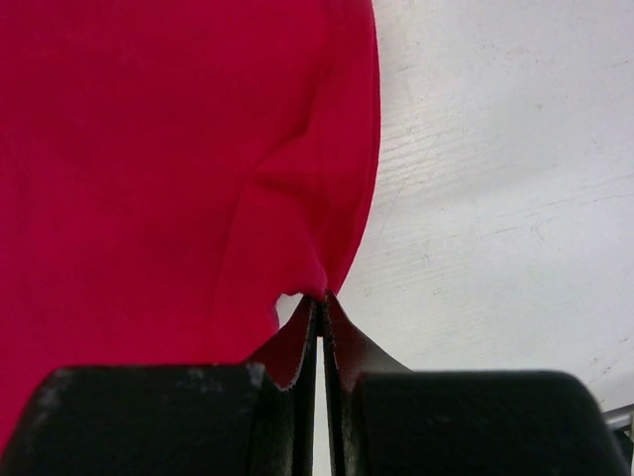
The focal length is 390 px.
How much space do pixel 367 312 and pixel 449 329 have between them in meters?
0.053

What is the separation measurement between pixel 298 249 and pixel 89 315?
11.4 cm

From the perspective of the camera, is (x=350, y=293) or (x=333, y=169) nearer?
(x=333, y=169)

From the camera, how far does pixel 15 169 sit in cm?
16.6

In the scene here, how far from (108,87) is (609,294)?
28.8 cm

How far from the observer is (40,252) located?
0.595 ft

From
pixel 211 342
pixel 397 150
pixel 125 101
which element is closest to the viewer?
pixel 125 101

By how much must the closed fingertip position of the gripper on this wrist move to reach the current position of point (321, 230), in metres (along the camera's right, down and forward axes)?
(0.000, -0.024, 0.036)

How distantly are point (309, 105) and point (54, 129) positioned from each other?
0.353ft

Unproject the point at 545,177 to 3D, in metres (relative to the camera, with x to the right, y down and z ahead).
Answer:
(0.112, -0.034, 0.196)

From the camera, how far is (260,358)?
3.31 inches

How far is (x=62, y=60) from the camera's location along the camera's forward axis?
0.150 meters

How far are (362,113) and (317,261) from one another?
2.70 inches

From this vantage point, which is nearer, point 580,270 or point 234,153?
point 234,153

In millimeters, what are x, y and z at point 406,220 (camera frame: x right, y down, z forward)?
(41, -12, 197)

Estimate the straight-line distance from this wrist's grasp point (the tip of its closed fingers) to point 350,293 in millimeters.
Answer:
64

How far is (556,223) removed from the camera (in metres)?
0.208

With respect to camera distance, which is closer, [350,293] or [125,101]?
[125,101]

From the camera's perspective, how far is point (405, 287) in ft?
0.703

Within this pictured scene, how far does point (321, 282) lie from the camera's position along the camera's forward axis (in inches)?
6.73

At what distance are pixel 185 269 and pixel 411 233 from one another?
11.5cm

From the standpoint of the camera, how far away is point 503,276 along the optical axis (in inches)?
8.63

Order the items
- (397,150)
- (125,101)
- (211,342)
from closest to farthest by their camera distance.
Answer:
1. (125,101)
2. (397,150)
3. (211,342)

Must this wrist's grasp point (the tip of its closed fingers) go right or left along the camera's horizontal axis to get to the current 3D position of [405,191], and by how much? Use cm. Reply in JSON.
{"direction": "right", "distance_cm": 4.1}

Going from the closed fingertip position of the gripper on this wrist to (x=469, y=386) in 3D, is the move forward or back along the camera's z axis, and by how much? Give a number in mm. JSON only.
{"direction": "back", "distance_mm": 117}

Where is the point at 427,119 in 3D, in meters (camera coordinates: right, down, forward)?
(0.046, -0.057, 0.176)

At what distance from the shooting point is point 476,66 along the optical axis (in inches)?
6.65
